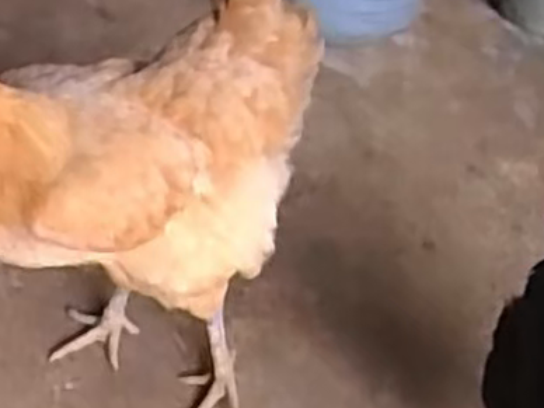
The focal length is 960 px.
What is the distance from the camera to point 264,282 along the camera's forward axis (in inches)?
38.36

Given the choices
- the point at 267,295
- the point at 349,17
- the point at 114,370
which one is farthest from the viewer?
the point at 349,17

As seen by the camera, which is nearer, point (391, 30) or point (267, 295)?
point (267, 295)

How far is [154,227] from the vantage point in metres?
0.706

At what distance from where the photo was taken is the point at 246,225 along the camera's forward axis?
0.755 metres

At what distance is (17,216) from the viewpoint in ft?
2.201

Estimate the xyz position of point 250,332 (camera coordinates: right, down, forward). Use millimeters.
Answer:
(-22, 124, 931)

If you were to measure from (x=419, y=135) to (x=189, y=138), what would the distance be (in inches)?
22.09

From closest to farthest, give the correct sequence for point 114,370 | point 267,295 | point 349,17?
point 114,370
point 267,295
point 349,17

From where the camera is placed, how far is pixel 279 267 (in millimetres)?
1000

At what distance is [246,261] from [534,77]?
0.755 m

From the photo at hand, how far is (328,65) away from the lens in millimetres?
1296

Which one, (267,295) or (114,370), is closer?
(114,370)

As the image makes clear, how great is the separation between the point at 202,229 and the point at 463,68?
0.735 metres

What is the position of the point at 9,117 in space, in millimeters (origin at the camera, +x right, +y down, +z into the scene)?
(-183, -60, 652)

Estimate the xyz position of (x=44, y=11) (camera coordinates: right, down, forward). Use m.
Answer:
(-0.322, -0.271, 1.319)

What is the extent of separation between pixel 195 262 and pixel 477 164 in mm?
554

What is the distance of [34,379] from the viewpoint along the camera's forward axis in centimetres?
85.3

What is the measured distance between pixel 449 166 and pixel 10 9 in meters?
0.627

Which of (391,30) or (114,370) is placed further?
(391,30)

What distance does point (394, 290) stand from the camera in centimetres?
100.0

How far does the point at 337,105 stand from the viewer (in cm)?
124.5

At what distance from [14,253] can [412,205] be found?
0.541m
